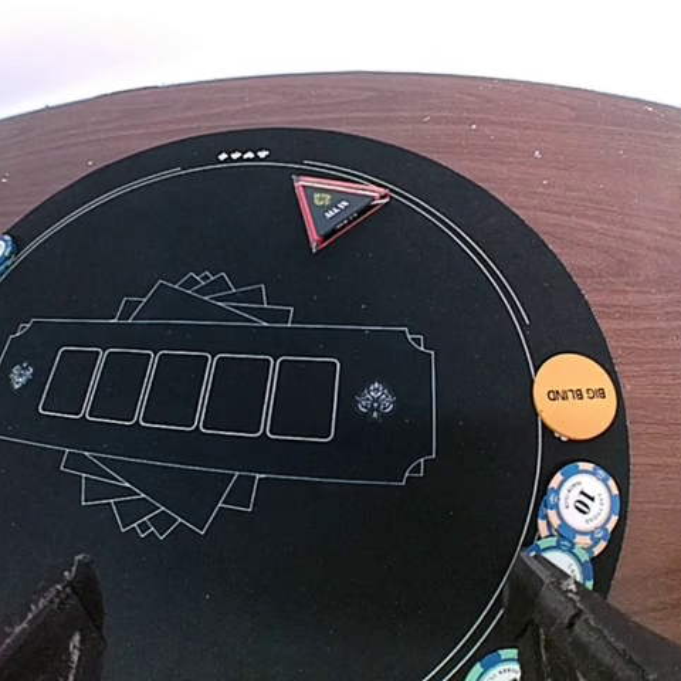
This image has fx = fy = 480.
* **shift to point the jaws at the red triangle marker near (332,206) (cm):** right: 1.8 / up: 4.2
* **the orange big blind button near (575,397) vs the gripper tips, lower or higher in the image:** higher
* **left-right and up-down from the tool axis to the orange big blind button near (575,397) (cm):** right: 14.0 / down: 3.1
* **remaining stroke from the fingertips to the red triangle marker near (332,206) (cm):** 25.5
